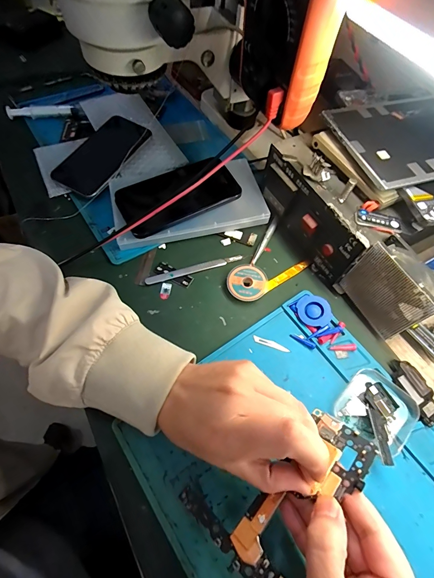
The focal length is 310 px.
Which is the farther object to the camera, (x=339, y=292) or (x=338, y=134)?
(x=339, y=292)

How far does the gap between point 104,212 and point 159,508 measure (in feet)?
1.05

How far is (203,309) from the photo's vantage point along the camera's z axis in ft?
1.12

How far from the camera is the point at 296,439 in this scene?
166 mm

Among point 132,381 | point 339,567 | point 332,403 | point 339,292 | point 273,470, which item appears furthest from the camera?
point 339,292

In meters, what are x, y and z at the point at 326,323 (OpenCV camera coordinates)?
(0.117, 0.037, 0.328)

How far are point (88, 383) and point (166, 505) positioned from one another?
11.8 centimetres

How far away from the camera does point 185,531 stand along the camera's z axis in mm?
243

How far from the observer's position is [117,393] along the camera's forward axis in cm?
23.8

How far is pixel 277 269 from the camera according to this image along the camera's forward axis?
0.38m

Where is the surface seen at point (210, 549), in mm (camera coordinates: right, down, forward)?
(-5, 202, 240)

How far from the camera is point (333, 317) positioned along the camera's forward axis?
330 mm

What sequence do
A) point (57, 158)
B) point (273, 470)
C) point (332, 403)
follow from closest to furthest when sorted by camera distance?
point (273, 470) → point (332, 403) → point (57, 158)

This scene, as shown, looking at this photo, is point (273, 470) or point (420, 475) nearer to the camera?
point (273, 470)

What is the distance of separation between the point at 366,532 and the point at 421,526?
0.11 meters

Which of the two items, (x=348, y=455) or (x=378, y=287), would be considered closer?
(x=348, y=455)

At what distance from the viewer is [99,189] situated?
394 millimetres

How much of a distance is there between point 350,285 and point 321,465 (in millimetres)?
221

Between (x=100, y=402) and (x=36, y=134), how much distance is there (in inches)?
18.72

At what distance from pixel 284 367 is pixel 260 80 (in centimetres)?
27.6

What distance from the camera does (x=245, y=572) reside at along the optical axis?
0.650 ft

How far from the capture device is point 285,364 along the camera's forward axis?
1.039 ft

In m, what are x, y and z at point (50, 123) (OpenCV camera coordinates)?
(-0.265, -0.264, 0.486)
